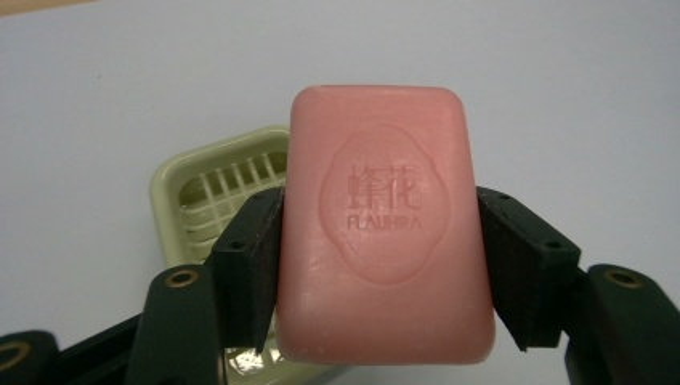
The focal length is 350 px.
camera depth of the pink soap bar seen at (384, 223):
8.0 centimetres
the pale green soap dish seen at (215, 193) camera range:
18.5 centimetres
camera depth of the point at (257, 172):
19.3 centimetres
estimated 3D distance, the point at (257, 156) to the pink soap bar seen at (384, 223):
12.7 centimetres
